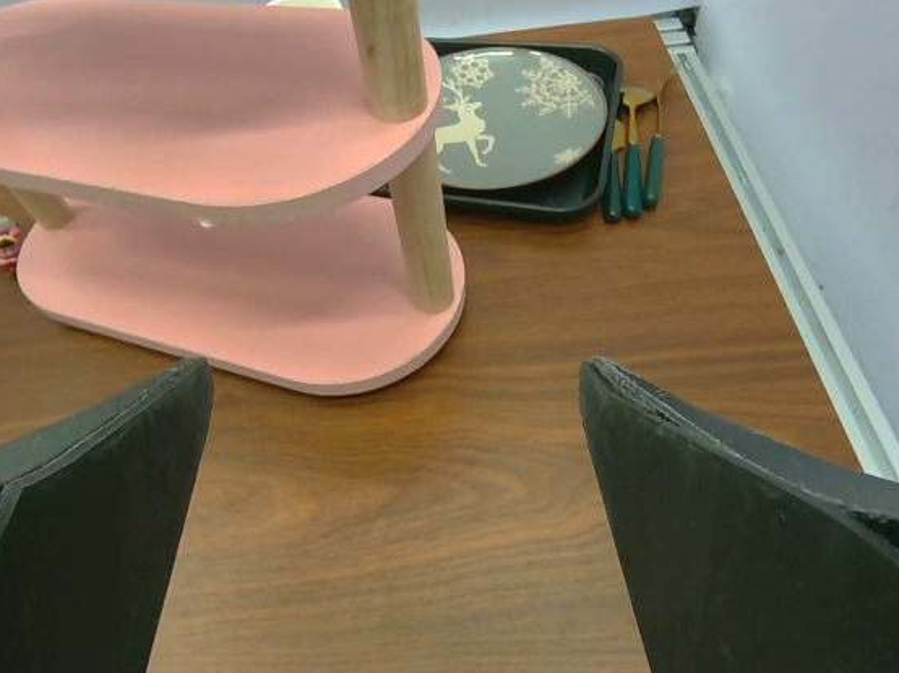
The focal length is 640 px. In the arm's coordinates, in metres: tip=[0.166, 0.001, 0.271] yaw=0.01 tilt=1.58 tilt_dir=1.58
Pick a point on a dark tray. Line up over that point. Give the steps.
Dark tray: pixel (563, 195)
Where the gripper would land: (470, 631)
Error right in the image ≈ 0.103 m
Error up in the image ≈ 0.321 m
Image right, in the arm's axes = (cos(yaw), sin(yaw)) = (cos(0.01), sin(0.01)) = (1.000, 0.010)
Image up, in the arm's axes = (-sin(yaw), cos(yaw)) = (-0.010, 1.000)
Move = error right * image right + error up * image up = 0.103 * (1.000, 0.010) + 0.321 * (-0.010, 1.000) = (0.100, 0.322) m
New position = tip + move = (0.166, 0.001) + (0.100, 0.322) = (0.266, 0.323) m
Distance to move = sqrt(0.100^2 + 0.322^2) = 0.337 m
Lined up before moving (within 0.02 m)? 0.337 >= 0.02, so no
